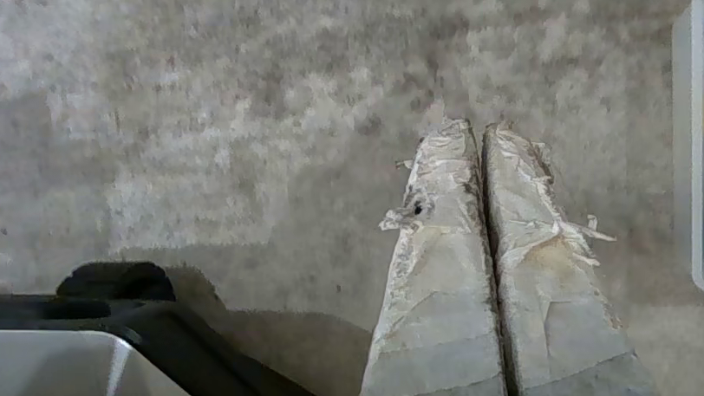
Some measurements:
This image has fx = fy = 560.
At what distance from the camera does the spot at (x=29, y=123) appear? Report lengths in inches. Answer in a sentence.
Seen from the camera, the spot at (x=29, y=123) lies at a depth of 26.0 inches.

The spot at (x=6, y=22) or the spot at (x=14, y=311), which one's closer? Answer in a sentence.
The nearer to the camera, of the spot at (x=14, y=311) and the spot at (x=6, y=22), is the spot at (x=14, y=311).

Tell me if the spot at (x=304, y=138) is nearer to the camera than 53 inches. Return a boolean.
True

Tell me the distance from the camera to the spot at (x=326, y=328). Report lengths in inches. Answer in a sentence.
The camera sees the spot at (x=326, y=328) at a depth of 23.8 inches.

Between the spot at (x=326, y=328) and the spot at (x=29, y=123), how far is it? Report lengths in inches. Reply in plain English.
Straight-line distance, the spot at (x=29, y=123) to the spot at (x=326, y=328): 15.5 inches.

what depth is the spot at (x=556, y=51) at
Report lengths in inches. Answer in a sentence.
The spot at (x=556, y=51) is at a depth of 21.3 inches.

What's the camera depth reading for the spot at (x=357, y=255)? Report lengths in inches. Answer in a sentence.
Measured from the camera, the spot at (x=357, y=255) is 23.4 inches away.

